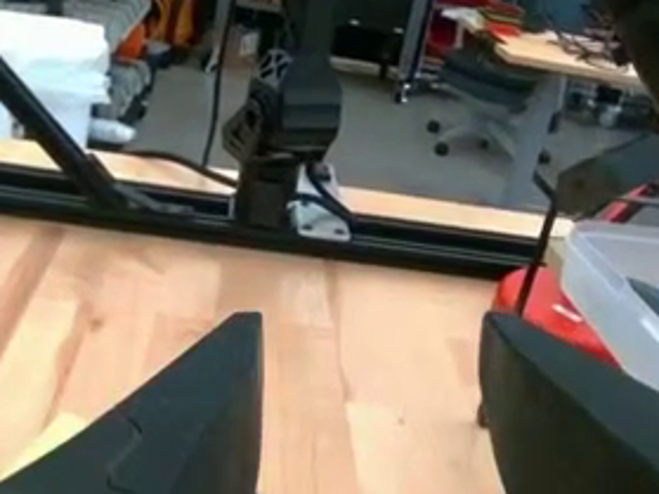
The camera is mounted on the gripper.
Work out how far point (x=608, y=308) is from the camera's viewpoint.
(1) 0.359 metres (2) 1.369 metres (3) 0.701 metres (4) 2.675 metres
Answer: 1
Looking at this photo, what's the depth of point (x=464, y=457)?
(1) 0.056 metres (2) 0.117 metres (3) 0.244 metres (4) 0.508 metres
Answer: 4
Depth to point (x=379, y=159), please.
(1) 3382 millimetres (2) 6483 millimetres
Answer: 1
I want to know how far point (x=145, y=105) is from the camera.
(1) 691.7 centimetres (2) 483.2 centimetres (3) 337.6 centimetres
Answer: 3
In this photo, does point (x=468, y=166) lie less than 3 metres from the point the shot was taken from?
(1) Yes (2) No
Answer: 2
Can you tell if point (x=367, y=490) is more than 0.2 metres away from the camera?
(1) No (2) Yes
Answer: 2
